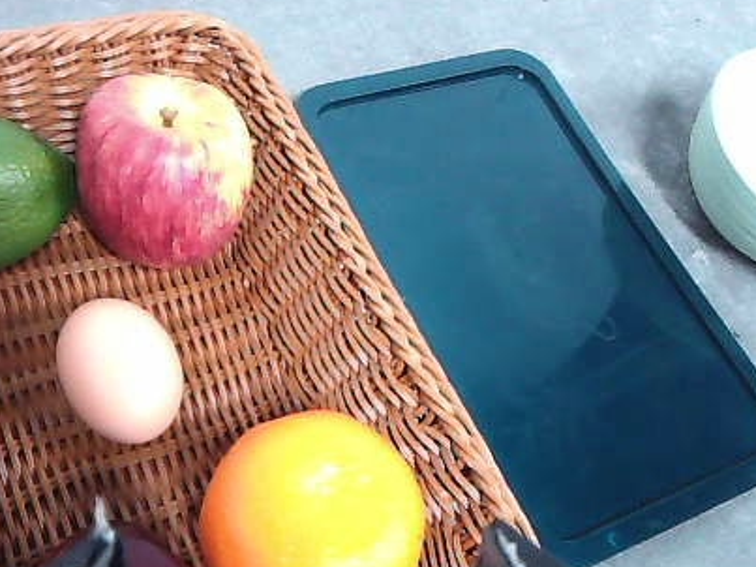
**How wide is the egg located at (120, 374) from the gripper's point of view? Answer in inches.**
Around 2.1 in.

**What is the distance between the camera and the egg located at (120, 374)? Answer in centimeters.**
Around 30.3 cm.

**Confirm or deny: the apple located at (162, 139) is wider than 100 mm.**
No.

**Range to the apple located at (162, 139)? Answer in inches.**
Around 12.6 in.

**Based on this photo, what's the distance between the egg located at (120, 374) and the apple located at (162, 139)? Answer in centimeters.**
Around 9.0 cm.

